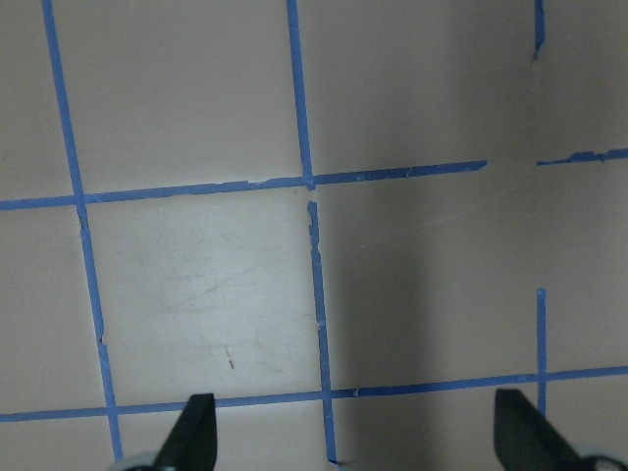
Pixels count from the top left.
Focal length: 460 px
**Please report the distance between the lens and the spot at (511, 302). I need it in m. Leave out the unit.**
0.499

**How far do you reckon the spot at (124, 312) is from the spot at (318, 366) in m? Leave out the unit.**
0.220

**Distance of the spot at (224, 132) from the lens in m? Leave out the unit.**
0.469

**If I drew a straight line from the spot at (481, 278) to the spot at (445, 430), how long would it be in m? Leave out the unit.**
0.181

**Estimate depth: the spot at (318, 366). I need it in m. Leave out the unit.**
0.509

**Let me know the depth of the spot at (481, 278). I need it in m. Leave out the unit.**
0.495

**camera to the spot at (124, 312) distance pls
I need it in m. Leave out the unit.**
0.499

